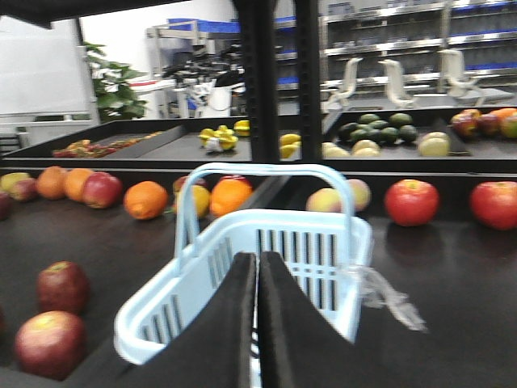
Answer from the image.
Query: What about the basket located at 311,246, within 20 centimetres of the jaw tips?
Result: No
